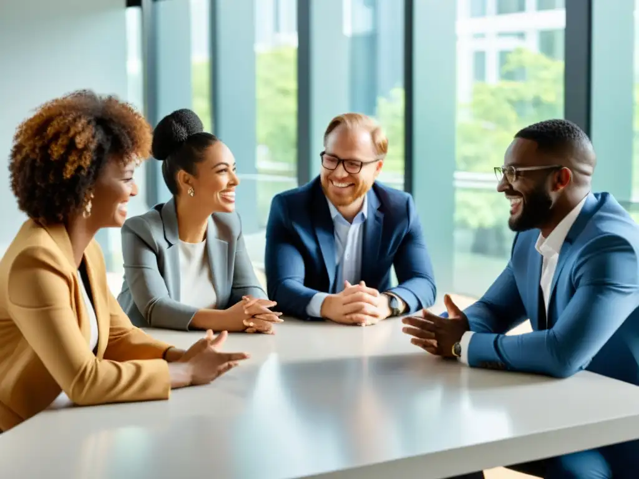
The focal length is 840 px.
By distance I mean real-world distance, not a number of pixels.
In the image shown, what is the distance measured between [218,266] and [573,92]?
71.5 inches

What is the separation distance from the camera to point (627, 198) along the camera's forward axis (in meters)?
4.29

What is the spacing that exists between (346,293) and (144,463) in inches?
47.5

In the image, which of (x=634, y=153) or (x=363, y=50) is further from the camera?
(x=363, y=50)

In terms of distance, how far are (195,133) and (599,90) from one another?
182cm

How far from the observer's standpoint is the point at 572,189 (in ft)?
6.61

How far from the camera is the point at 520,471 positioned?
208 cm

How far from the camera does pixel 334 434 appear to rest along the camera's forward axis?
144 cm

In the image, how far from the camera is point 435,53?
16.3 feet

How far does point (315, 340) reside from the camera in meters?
2.20

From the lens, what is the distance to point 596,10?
3.55 m

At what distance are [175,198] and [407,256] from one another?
79 centimetres

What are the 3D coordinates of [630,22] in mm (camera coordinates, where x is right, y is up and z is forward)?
(1372, 959, 3711)

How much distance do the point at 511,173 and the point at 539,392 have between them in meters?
0.59

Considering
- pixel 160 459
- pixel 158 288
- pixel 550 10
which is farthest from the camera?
pixel 550 10

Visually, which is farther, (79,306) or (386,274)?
(386,274)

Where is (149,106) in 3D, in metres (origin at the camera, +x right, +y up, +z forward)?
(-1.74, 1.37, 8.63)

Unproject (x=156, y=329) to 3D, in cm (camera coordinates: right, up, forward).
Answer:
(-46, -25, 239)

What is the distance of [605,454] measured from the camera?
1.95 m

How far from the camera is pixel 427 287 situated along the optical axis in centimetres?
271

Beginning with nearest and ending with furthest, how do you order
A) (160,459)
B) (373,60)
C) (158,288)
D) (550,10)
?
(160,459) < (158,288) < (550,10) < (373,60)

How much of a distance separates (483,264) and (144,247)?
3668 millimetres

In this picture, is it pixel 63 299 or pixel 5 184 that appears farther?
pixel 5 184
